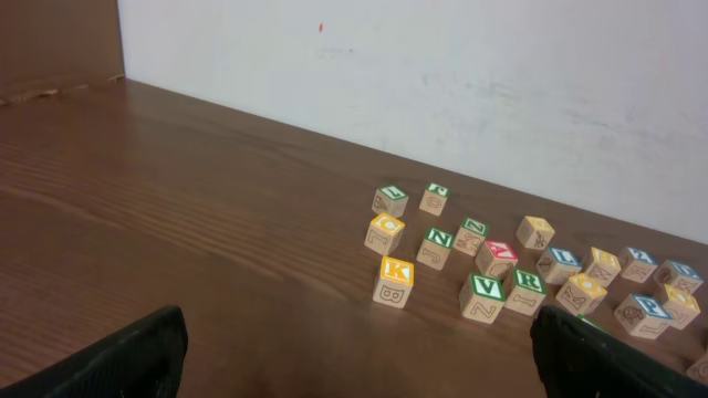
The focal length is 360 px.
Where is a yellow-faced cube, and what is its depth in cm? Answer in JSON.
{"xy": [534, 232], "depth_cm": 44.7}
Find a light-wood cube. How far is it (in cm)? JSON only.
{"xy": [643, 315], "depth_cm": 35.1}
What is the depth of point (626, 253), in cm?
45.3
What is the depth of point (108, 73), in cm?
62.4
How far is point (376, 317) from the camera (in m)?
0.311
